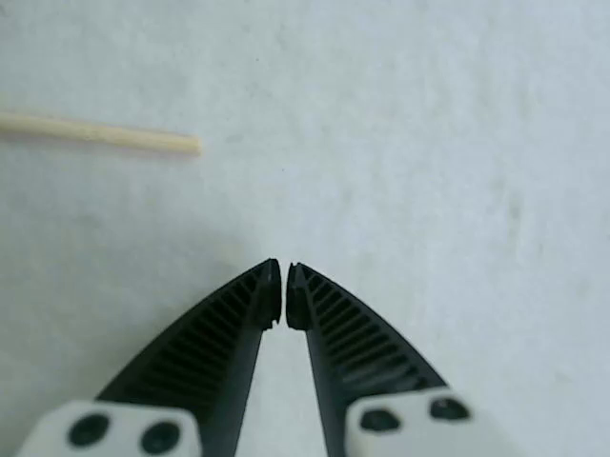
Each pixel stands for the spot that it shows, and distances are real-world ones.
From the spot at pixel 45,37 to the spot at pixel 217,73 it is 5.7 cm.
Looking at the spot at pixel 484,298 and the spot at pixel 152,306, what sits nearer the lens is the spot at pixel 152,306.
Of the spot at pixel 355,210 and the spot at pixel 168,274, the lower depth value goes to the spot at pixel 168,274.
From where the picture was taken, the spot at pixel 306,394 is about 18.0 cm away.
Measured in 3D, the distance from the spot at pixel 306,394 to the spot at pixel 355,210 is 7.9 cm.
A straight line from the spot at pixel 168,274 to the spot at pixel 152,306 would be 1.2 cm long.
